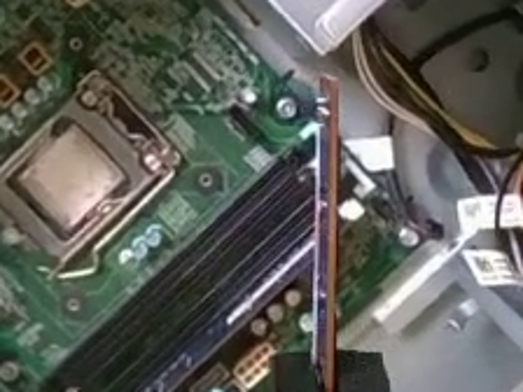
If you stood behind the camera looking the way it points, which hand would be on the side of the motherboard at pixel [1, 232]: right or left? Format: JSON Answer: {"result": "left"}
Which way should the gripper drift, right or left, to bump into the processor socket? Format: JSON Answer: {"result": "left"}
